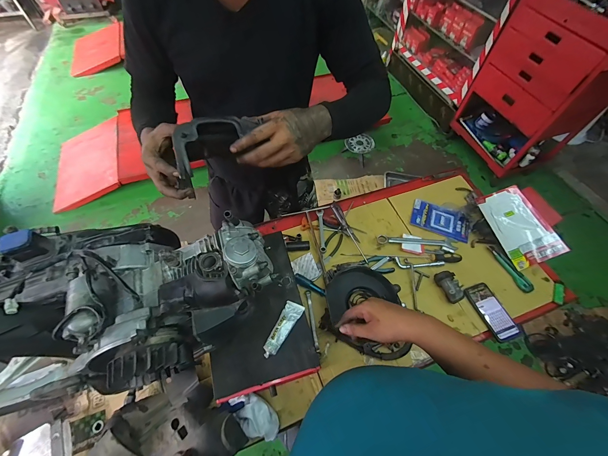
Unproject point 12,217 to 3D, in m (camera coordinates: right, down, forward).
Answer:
(-1.909, -0.066, 1.739)

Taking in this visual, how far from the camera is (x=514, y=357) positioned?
136.7 cm

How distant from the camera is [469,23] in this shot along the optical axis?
1.791m

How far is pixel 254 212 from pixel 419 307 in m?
0.614

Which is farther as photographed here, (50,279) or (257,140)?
(50,279)

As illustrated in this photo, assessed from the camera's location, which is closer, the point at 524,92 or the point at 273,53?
the point at 273,53

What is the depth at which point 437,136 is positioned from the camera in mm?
2194

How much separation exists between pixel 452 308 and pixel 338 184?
125.6 cm

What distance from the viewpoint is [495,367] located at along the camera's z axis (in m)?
0.390

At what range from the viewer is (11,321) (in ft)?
1.318

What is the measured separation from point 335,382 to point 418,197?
0.831 meters

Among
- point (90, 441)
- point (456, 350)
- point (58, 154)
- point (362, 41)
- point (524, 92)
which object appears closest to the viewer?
point (456, 350)

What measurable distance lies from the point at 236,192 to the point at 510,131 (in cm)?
203.9

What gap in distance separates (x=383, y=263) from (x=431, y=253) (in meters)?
0.181

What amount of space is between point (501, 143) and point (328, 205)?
1.818 meters

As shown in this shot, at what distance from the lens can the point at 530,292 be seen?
2.734 ft

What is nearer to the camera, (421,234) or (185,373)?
(185,373)

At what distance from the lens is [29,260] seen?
510 mm

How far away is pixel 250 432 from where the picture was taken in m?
0.611

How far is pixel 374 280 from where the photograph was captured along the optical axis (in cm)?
79.5

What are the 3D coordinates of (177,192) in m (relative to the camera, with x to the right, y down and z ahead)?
(-0.214, -0.061, 0.451)

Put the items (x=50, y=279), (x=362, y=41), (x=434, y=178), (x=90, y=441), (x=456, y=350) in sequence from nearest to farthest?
(x=456, y=350) → (x=50, y=279) → (x=362, y=41) → (x=90, y=441) → (x=434, y=178)

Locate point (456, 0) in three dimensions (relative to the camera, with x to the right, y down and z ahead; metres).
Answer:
(1.094, -1.637, 1.906)
